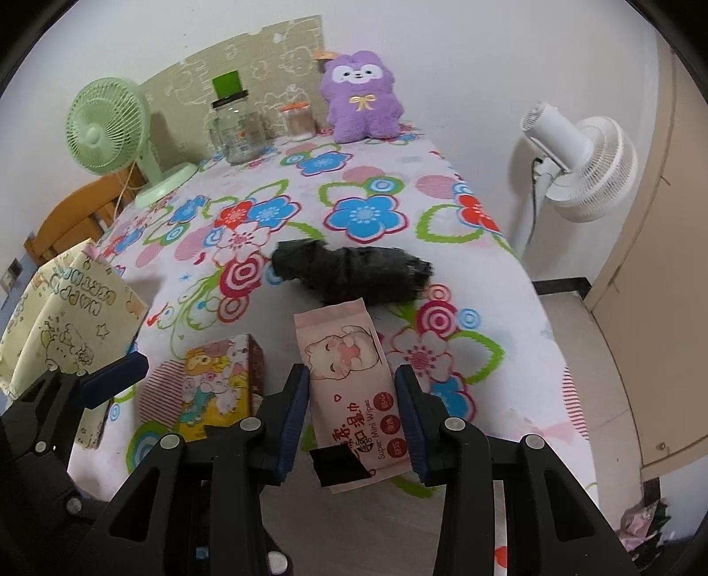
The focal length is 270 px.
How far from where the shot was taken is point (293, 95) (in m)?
0.45

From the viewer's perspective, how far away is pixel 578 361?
79.0 cm

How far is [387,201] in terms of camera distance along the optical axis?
0.877 ft

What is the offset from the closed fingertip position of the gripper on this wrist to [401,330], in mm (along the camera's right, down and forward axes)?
(30, -19, 40)

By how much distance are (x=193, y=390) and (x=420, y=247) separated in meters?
0.20

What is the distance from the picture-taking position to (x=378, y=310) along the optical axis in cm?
18.2

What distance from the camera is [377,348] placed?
128 mm

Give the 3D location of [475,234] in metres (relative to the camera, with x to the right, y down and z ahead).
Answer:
(0.110, -0.061, 0.219)

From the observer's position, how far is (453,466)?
0.207 feet

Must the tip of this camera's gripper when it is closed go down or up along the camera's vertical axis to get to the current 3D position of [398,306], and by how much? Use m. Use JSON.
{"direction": "up", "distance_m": 0.035}

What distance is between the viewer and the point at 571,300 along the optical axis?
96.1 cm

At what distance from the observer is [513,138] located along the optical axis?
0.51 metres

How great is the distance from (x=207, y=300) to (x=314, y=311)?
12.5 cm

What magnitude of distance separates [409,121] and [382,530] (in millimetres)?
634

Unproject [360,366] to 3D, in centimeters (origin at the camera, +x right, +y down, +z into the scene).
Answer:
(0.4, 2.8, 12.2)

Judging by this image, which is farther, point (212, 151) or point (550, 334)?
point (212, 151)

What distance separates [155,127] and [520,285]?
31.49 inches

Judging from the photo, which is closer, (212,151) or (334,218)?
(334,218)

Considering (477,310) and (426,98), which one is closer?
(477,310)

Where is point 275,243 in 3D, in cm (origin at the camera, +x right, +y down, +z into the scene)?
(-7.2, -5.7, 24.6)

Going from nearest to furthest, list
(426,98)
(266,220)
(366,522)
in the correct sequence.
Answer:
(366,522), (266,220), (426,98)

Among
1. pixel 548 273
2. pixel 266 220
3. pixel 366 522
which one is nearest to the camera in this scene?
pixel 366 522

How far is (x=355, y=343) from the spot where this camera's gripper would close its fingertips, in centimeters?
1.7

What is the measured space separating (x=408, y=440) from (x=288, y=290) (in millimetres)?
148

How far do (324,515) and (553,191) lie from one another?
0.67m

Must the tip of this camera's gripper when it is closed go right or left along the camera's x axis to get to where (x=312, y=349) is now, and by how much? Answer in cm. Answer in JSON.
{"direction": "left", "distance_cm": 2.0}

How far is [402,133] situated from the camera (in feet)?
1.39
